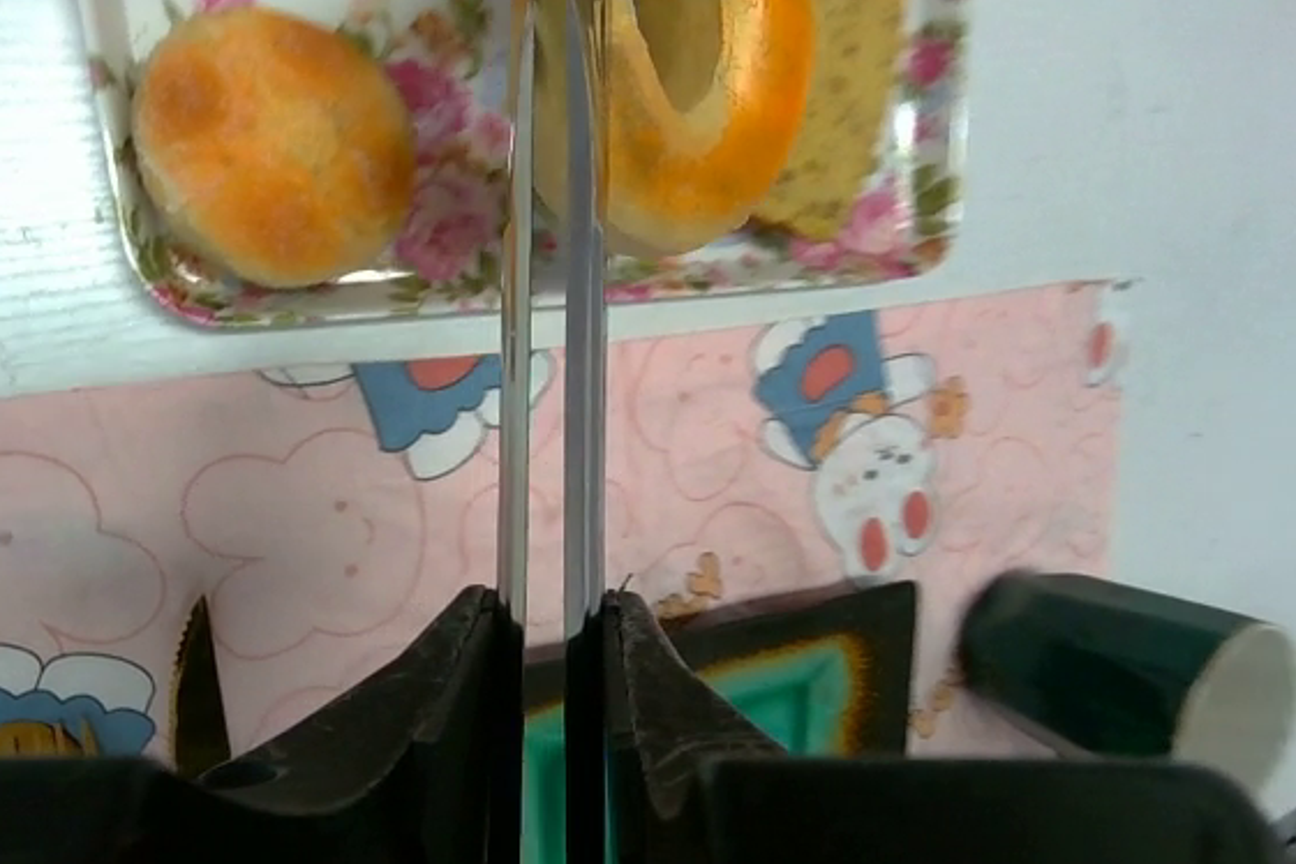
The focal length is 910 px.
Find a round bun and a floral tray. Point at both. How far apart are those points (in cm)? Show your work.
Round bun: pixel (271, 130), depth ≈ 21.2 cm
Floral tray: pixel (435, 21), depth ≈ 25.9 cm
Gap in the image plane ≈ 6.0 cm
Depth gap = 25.9 - 21.2 = 4.7 cm
Distance = sqrt(gap in the image plane^2 + depth gap^2) = sqrt(6.0^2 + 4.7^2) = 7.6 cm
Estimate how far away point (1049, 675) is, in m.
0.381
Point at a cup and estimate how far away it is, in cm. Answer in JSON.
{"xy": [1107, 668], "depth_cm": 35.7}
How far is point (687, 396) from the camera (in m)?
0.328
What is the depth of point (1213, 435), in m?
0.496
